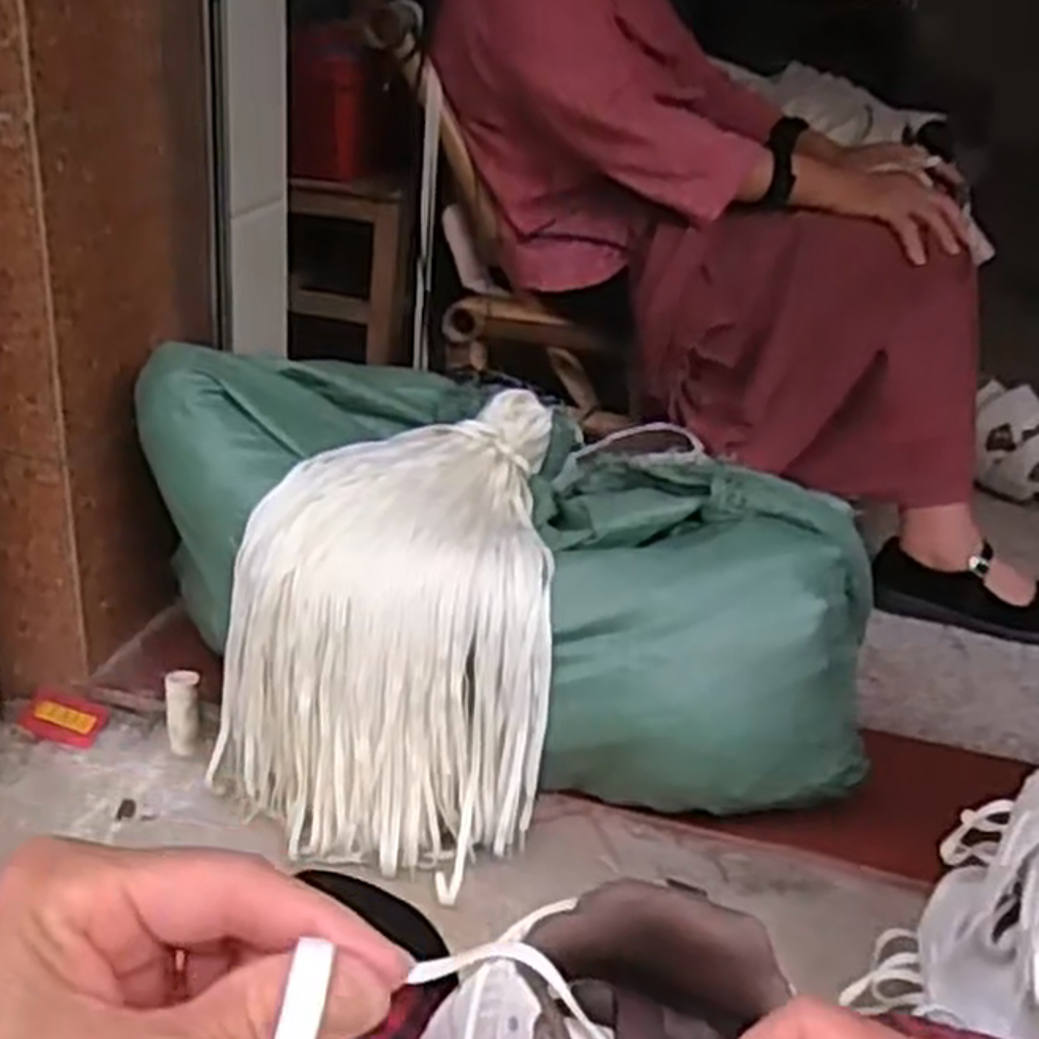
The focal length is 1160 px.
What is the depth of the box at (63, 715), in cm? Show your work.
Edge pixels: (25, 707), (104, 727)
Real span ≈ 8.2 cm
Apparent span = √((104 - 25)² + (727 - 707)²) = 81 px
Depth = focal length · real span / apparent span = 1160 · 8.2 / 81 = 117.4 cm
